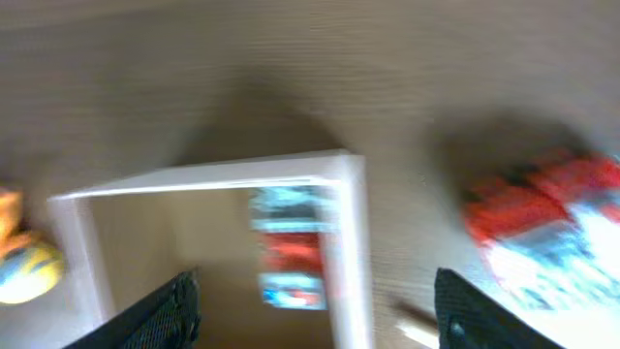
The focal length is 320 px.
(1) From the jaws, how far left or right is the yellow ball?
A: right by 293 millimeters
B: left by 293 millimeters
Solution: B
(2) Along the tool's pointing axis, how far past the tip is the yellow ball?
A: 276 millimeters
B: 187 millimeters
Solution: B
